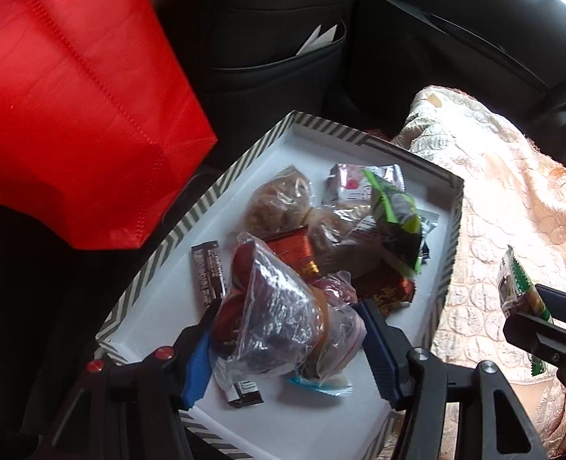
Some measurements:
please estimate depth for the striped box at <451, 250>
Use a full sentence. Relative to the camera, the striped box at <451, 250> sits at a depth of 18.9 centimetres.
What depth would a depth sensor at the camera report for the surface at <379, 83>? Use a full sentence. Seen from the camera, the surface at <379, 83> lies at a depth of 60.7 centimetres.
